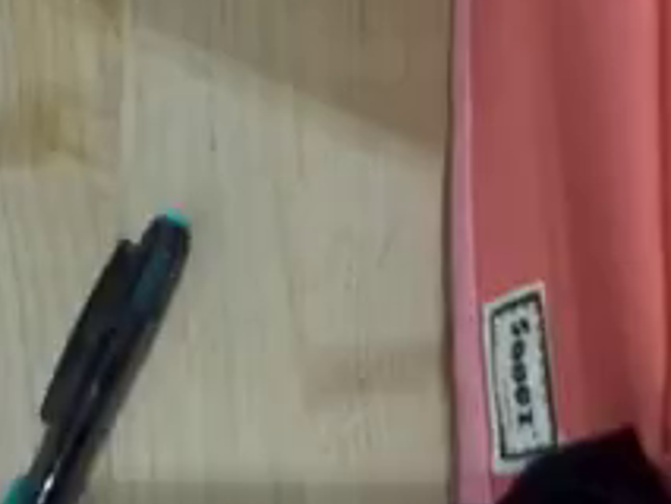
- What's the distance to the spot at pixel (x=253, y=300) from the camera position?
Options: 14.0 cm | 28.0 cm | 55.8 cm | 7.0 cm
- 28.0 cm
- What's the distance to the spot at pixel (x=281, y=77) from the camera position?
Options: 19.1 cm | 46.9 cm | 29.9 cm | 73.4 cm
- 29.9 cm
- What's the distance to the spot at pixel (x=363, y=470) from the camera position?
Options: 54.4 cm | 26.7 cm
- 26.7 cm
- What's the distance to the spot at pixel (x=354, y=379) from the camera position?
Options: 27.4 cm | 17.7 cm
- 27.4 cm
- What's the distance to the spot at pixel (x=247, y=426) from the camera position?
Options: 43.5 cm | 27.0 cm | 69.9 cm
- 27.0 cm
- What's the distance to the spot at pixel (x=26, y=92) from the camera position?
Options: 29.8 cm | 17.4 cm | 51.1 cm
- 29.8 cm
